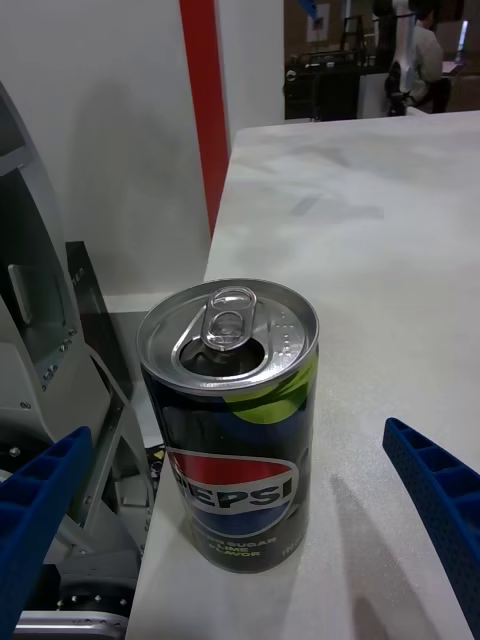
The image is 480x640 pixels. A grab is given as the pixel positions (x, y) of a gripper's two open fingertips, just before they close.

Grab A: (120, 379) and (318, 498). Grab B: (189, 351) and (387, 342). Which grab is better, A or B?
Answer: A

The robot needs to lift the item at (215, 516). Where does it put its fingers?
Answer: [[116, 408], [344, 389]]

